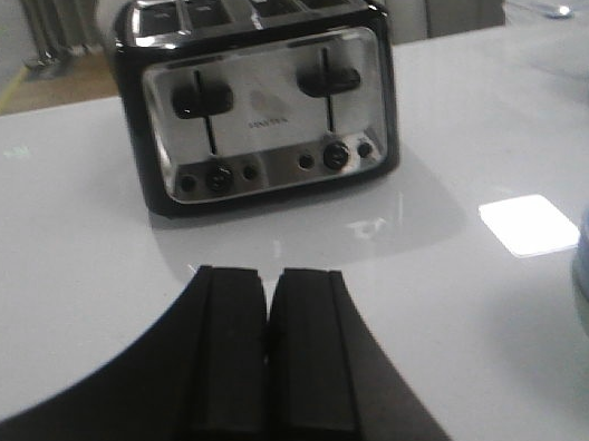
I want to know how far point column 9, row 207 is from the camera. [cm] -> 61 centimeters
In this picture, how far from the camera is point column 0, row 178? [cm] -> 67 centimeters
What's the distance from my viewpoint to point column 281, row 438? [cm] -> 8 centimeters
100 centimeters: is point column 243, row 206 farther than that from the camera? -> no
